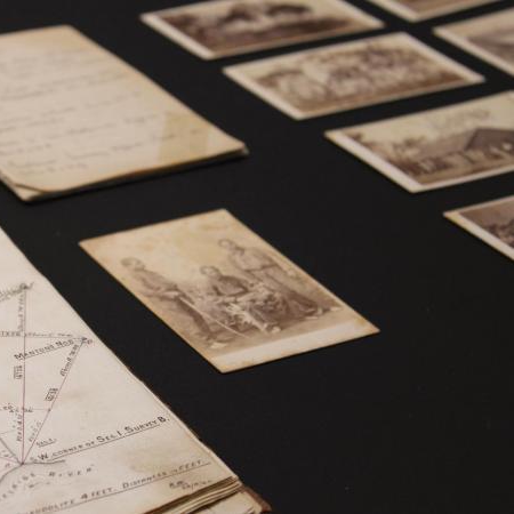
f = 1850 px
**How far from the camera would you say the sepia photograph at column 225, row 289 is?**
69.4 centimetres

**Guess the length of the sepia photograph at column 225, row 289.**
11.4 centimetres

